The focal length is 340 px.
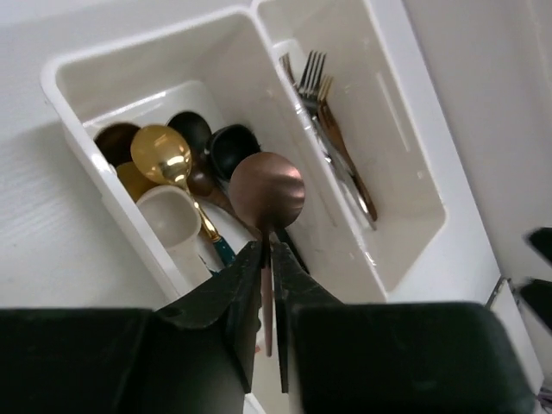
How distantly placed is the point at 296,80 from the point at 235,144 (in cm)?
13.3

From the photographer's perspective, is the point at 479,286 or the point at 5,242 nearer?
the point at 5,242

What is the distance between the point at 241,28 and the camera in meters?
0.23

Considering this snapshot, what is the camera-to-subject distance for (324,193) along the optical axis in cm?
26.7

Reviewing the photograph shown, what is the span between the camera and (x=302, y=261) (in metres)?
0.34

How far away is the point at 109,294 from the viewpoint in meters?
0.25

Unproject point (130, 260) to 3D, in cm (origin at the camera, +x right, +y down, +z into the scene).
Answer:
(-11.5, 3.8, 26.2)

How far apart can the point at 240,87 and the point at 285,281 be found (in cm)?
21.2

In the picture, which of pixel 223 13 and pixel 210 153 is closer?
pixel 223 13

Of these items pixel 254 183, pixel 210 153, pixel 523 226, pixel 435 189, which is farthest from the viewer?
pixel 523 226

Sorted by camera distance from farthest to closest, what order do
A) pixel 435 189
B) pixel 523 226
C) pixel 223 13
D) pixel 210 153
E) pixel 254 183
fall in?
pixel 523 226
pixel 435 189
pixel 210 153
pixel 223 13
pixel 254 183

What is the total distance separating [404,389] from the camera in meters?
0.03

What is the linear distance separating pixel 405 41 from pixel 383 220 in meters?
0.29

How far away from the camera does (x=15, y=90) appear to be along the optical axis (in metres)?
0.23

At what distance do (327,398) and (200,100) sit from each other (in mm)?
299

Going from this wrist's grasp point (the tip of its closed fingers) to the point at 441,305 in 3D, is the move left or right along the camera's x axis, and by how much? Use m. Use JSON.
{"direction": "right", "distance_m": 0.022}

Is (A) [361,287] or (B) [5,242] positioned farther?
(A) [361,287]

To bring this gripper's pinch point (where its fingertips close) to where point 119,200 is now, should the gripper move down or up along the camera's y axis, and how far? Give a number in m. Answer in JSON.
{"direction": "up", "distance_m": 0.022}

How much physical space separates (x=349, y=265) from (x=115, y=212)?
0.638 ft

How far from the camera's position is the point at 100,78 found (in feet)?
0.64

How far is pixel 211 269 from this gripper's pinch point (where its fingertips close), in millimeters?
149

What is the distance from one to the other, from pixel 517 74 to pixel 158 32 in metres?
0.50

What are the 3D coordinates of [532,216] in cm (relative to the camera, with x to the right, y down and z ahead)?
(43.3, 0.9, 56.9)

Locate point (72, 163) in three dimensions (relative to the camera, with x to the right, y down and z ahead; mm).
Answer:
(-150, -35, 243)

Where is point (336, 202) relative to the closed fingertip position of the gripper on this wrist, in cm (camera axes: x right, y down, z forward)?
(5.1, -2.4, 11.3)

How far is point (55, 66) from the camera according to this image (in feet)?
0.53

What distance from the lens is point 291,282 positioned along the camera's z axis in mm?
95
